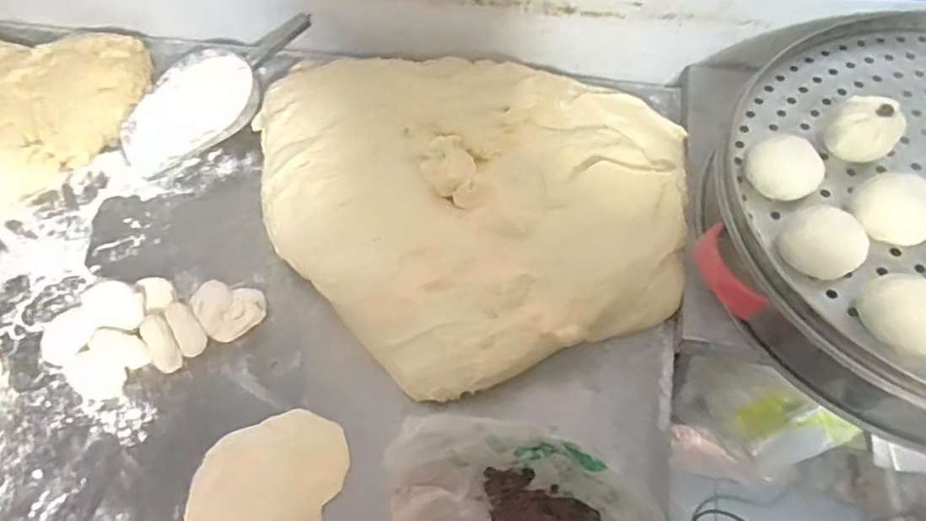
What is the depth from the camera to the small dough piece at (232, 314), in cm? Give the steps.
Edge pixels: (189, 303), (266, 303)
Actual span parallel to the image plane: about 8.9 cm
Span in pixels = 266 - 189 = 77 px
Focal length: about 620 px
Distance = focal length * actual span / span in pixels = 620 * 8.9 / 77 = 71.7 cm
